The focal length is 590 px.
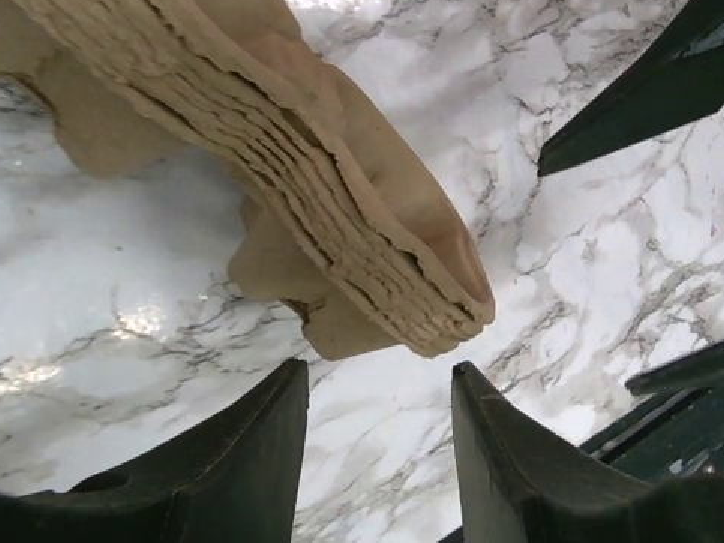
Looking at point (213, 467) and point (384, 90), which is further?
point (384, 90)

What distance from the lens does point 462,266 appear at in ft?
0.785

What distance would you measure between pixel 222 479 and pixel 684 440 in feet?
1.647

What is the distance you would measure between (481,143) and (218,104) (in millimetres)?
183

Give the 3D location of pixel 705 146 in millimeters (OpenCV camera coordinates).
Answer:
(239, -87, 394)

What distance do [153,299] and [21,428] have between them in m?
0.072

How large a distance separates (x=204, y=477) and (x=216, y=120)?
11.2cm

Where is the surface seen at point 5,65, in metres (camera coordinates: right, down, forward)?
(-0.100, -0.057, 0.173)

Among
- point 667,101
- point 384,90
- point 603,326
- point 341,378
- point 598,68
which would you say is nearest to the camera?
point 667,101

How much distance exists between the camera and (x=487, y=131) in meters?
0.309

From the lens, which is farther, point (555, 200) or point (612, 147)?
point (555, 200)

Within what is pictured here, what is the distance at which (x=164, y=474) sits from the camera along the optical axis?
7.7cm

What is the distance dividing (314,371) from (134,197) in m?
0.117

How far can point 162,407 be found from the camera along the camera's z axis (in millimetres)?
264

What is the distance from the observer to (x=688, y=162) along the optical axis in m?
0.390

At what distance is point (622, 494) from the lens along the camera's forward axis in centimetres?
6.5

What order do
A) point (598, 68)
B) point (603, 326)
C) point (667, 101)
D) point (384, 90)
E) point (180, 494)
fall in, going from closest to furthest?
1. point (180, 494)
2. point (667, 101)
3. point (384, 90)
4. point (598, 68)
5. point (603, 326)

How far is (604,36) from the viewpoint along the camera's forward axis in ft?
1.086

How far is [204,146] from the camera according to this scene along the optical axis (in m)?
0.168

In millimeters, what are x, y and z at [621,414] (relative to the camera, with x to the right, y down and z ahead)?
(193, 106, 419)

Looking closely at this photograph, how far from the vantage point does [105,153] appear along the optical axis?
18.4cm

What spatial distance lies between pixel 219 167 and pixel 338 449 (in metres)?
0.158

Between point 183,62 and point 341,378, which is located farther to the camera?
point 341,378
